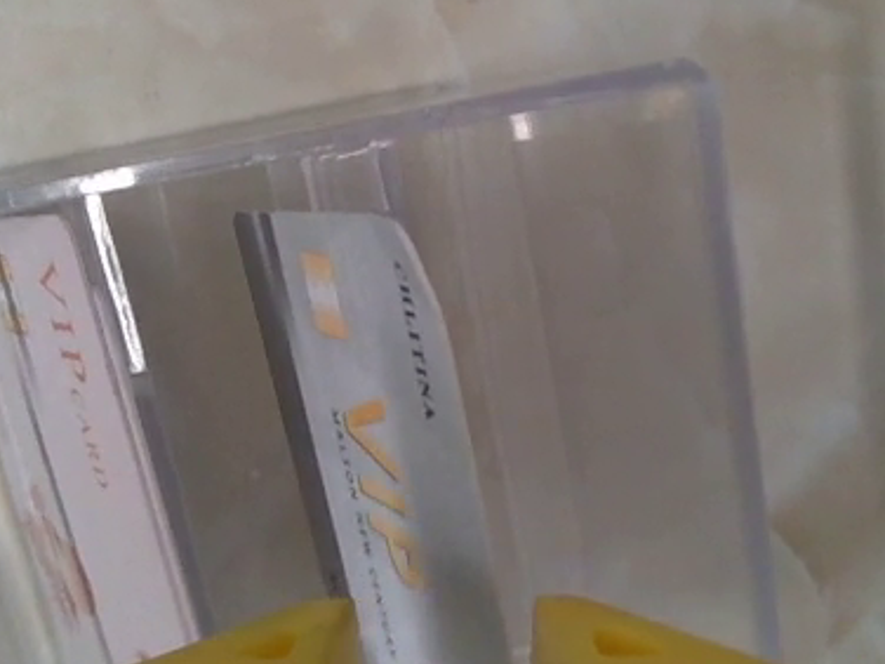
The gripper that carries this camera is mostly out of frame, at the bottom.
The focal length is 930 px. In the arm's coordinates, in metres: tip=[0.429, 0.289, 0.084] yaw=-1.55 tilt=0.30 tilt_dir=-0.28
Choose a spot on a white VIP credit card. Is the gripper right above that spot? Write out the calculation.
White VIP credit card: at (351, 319)
Where the gripper would land: (434, 568)
Gap right in the picture ~ -0.008 m
Gap up in the picture ~ 0.028 m
Picture right, in the arm's axes = (cos(yaw), sin(yaw)) = (cos(-1.55), sin(-1.55)) = (0.021, -1.000)
Picture up, in the arm's axes = (-sin(yaw), cos(yaw)) = (1.000, 0.021)
Move = gap right * picture right + gap up * picture up = -0.008 * (0.021, -1.000) + 0.028 * (1.000, 0.021) = (0.028, 0.009) m
Goal = tip + move = (0.429, 0.289) + (0.028, 0.009) = (0.457, 0.298) m
Length of the move = sqrt(0.028**2 + 0.009**2) = 0.029 m
Lined up (within 0.02 m)? 0.029 >= 0.02, so no
